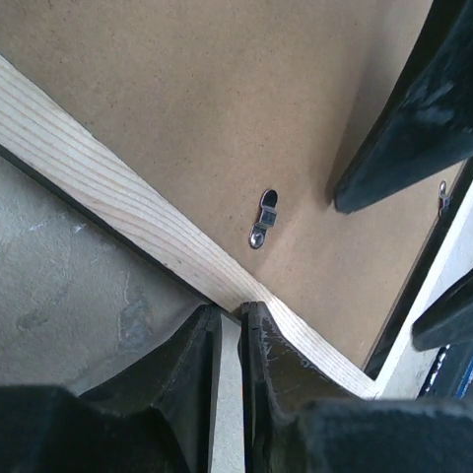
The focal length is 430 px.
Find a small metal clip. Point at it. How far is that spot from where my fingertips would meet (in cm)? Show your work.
Where the fingertips would meet: at (232, 312), depth ≈ 14.8 cm
Small metal clip: at (267, 217), depth ≈ 16.0 cm
Ahead = object depth - fingertip depth = 16.0 - 14.8 = 1.2 cm
Right of the fingertips ≈ 1.3 cm
Down from the fingertips ≈ -3.4 cm
Total distance = √(ahead² + right² + down²) = √(1.2² + 1.3² + (-3.4)²) = 3.8 cm
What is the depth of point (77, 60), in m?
0.106
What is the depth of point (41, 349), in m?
0.124
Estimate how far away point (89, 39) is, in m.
0.107
